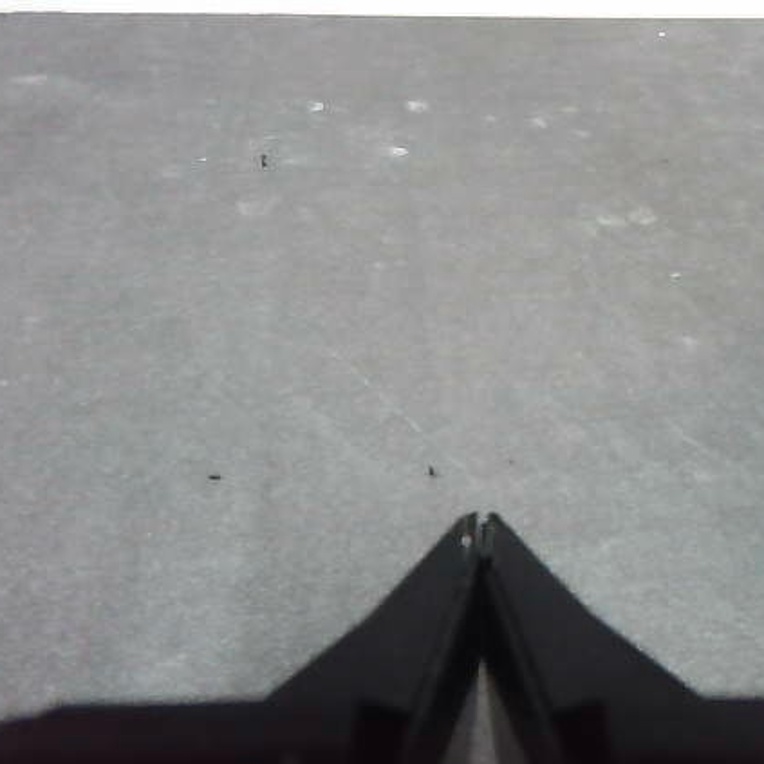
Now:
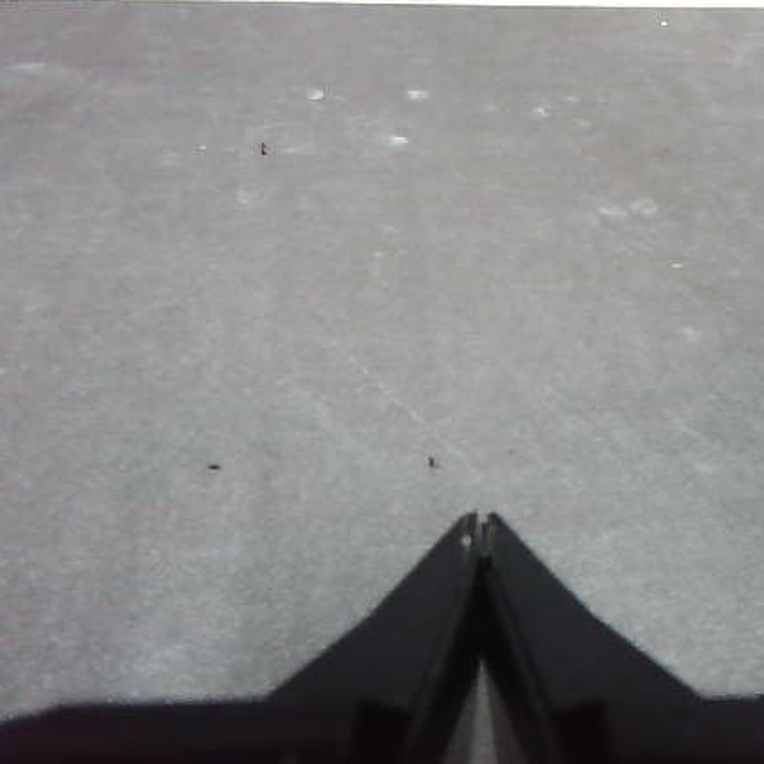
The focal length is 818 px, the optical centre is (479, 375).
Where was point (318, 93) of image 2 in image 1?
[319, 104]
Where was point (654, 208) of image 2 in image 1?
[653, 218]
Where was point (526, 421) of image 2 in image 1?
[525, 431]
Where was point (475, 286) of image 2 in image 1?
[475, 296]
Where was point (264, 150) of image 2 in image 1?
[265, 162]
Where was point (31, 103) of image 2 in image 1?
[33, 116]
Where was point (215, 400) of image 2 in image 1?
[216, 410]
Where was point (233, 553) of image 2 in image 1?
[234, 563]
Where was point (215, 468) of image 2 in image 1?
[216, 479]
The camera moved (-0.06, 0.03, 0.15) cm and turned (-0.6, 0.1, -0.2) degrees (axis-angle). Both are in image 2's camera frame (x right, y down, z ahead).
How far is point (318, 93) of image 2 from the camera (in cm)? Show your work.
Match in image 1: (319, 104)
Lens distortion: small
Without the rotation = (319, 104) rotated by (0.6, -0.1, 0.2) degrees = (318, 94)
Parallax in y = 94 - 93 = 1 px, too small to triangulate
Depth by eye ≈ 53.4 cm
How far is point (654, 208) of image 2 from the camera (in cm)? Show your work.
Match in image 1: (653, 218)
Lens distortion: small
Without the rotation = (653, 218) rotated by (0.6, -0.1, 0.2) degrees = (652, 210)
Parallax in x = 652 - 654 = -2 px, too small to triangulate
Depth by eye ≈ 43.8 cm
